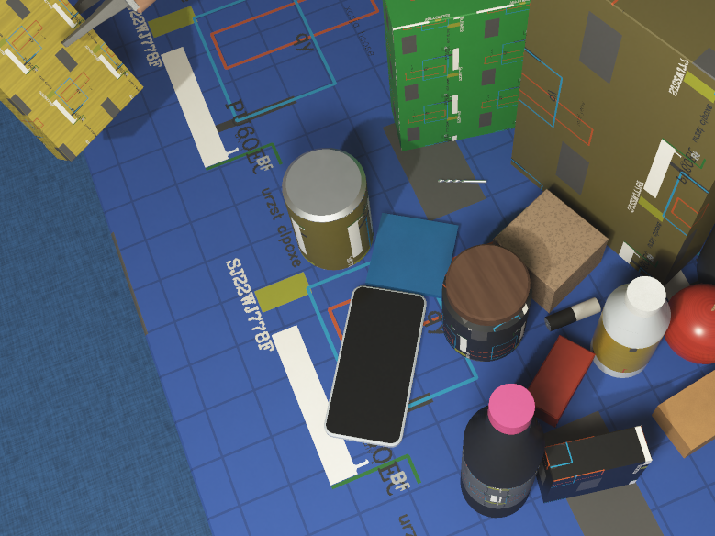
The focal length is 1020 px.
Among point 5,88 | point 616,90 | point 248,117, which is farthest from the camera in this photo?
point 248,117

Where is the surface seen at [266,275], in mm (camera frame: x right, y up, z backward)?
(-87, -7, -979)

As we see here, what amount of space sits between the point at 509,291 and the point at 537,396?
0.10m

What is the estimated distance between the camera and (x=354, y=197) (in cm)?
88.2

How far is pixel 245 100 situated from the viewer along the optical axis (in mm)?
1064

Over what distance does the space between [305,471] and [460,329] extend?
18.5 centimetres

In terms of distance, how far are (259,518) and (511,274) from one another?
30.1cm

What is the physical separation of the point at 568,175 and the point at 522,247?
81 millimetres

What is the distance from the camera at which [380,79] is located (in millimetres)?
1062

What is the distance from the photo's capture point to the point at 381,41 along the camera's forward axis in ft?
3.55

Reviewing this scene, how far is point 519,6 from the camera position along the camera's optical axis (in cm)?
85.0

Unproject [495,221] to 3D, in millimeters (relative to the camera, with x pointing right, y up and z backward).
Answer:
(132, 45, -985)

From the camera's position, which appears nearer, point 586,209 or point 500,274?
point 500,274

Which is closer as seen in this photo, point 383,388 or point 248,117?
point 383,388

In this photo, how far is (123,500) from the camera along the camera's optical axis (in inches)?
65.23

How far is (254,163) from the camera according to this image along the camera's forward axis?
1031 millimetres

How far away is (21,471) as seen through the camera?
5.544 feet
